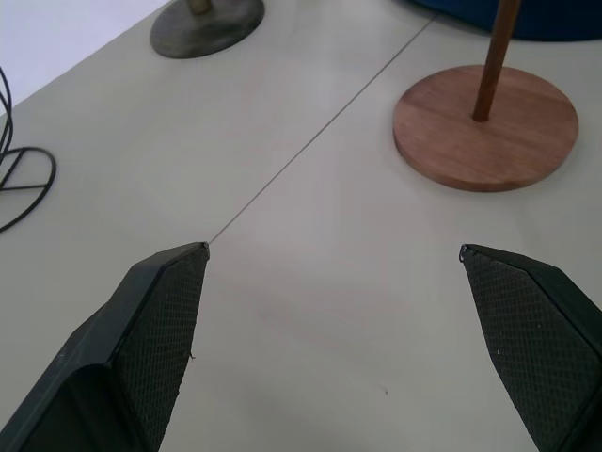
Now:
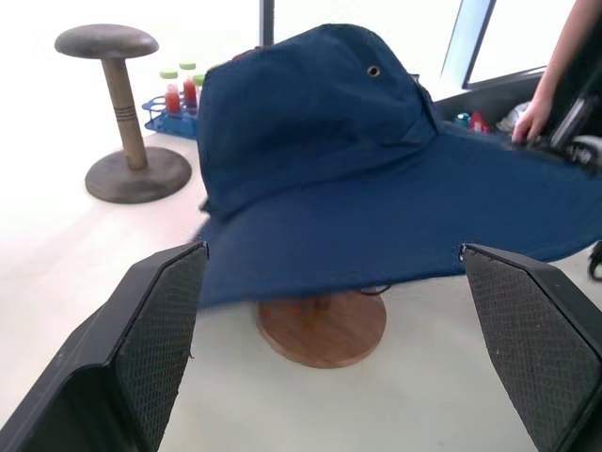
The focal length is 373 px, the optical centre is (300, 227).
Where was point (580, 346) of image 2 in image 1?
on the gripper
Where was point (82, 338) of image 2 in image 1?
on the gripper
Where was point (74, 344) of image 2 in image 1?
on the gripper
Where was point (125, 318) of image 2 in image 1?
on the gripper
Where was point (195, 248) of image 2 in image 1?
on the gripper
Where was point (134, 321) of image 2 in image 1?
on the gripper
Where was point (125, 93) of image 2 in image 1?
out of view
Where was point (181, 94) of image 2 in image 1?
out of view
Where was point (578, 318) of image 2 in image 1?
on the gripper
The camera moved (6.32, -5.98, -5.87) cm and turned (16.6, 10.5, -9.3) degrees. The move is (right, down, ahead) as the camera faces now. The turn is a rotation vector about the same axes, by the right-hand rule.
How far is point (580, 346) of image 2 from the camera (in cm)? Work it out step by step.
Match in image 1: it moves with the camera, so can't triangulate
Depth ≈ 6.2 cm
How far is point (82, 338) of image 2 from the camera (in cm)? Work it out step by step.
Match in image 1: it moves with the camera, so can't triangulate
Depth ≈ 6.1 cm
